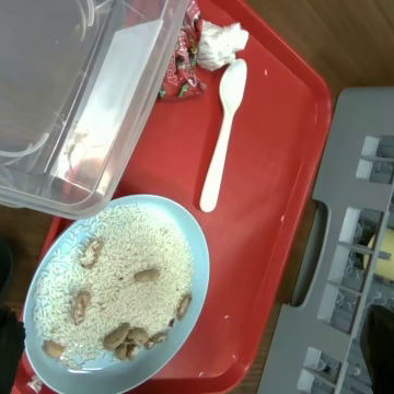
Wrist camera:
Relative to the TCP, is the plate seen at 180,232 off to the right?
nope
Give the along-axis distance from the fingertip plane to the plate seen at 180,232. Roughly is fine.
Roughly 0.23 m.
